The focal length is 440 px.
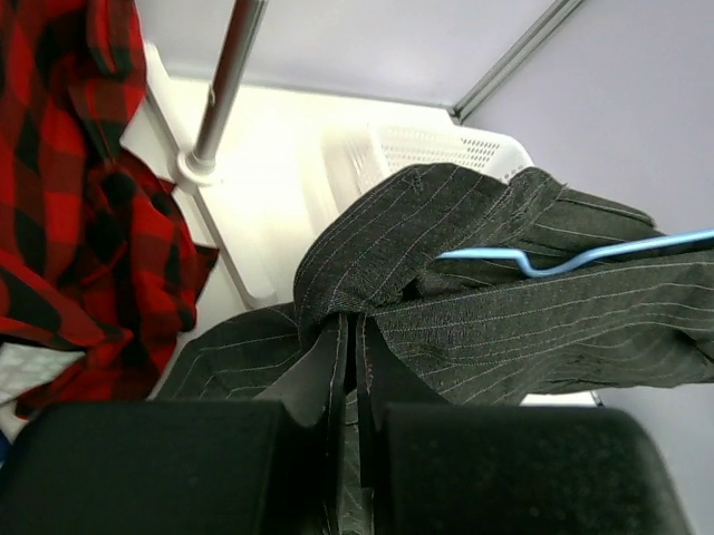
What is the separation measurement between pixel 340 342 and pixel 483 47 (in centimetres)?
84.2

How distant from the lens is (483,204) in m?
0.151

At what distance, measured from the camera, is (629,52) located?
2.272 ft

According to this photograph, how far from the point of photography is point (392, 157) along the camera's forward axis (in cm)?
66.7

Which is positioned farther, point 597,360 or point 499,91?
point 499,91

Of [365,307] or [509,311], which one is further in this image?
[509,311]

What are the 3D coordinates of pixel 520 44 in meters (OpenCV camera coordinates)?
(0.306, -0.430, 0.814)

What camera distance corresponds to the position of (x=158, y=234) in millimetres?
408

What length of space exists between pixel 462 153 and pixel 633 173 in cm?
28.2

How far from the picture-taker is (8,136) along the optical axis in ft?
0.924

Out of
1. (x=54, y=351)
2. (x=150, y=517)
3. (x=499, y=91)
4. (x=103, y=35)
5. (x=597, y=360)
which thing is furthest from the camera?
(x=499, y=91)

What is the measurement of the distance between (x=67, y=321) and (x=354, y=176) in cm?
48.6

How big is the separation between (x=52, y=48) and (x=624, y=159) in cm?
78.4

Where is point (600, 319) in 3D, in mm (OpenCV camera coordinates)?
(104, 20, 185)

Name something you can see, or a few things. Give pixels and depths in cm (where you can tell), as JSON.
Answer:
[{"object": "container", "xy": [446, 145], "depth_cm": 70.0}, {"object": "light-blue hanger", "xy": [580, 259]}]

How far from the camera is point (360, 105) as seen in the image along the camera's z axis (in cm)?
75.9

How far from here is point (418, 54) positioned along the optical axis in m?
0.749

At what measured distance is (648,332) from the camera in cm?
21.5
